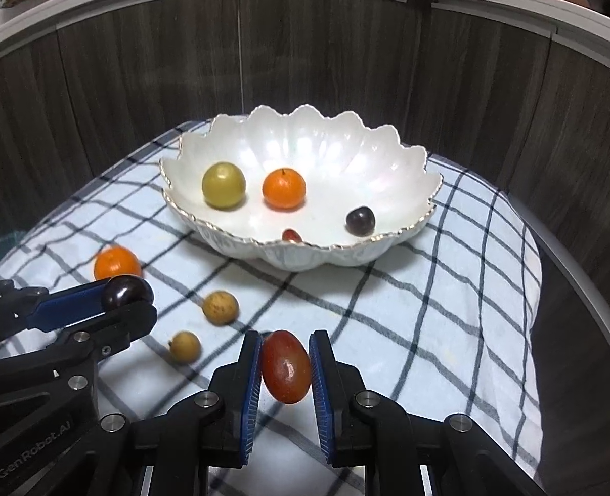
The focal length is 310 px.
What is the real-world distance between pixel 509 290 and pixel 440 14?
0.638 metres

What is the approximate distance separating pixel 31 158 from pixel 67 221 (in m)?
0.483

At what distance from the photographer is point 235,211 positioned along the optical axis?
0.324m

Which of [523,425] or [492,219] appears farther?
[492,219]

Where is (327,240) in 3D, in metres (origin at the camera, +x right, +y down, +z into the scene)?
(0.021, -0.007, 0.299)

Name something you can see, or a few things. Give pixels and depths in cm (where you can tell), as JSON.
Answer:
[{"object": "yellow-green round fruit", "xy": [223, 186], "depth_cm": 30.4}, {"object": "white scalloped bowl", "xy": [382, 170], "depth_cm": 36.3}, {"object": "dark cherry-like fruit", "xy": [360, 221], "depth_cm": 29.6}, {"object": "small red fruit", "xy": [291, 235]}, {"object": "small orange", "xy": [283, 188], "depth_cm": 31.3}, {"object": "oval red fruit", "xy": [286, 366], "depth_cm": 11.0}]

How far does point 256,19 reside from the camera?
51.8cm

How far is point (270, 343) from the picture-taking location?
0.119m

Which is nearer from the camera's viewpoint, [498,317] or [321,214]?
[498,317]

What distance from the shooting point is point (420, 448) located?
0.064m

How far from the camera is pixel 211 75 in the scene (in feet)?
1.890

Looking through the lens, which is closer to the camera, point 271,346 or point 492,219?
point 271,346

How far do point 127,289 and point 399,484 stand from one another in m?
0.140

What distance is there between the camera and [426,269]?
28.2 centimetres

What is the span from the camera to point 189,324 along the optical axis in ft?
0.750

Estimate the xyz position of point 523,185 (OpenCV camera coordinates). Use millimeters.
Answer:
(402, -116, 461)

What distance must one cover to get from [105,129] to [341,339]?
0.681 meters

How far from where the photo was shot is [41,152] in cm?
53.1
